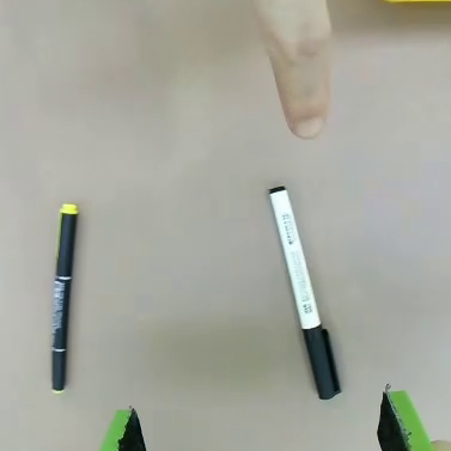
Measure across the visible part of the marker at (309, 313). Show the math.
True span ≈ 13.8 cm
Endpoints: (277, 187), (332, 398)
Apparent span = √((332 − 277)² + (398 − 187)²) = 218 px
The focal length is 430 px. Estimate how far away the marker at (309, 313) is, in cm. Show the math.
Distance from the camera = focal length × true span ÷ apparent span = 430 × 13.8 ÷ 218 = 27.2 cm
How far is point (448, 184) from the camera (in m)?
0.245
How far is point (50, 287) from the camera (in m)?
0.282
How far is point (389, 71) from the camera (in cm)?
23.5
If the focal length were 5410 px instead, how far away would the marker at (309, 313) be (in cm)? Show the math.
Distance from the camera = focal length × true span ÷ apparent span = 5410 × 13.8 ÷ 218 = 342.5 cm
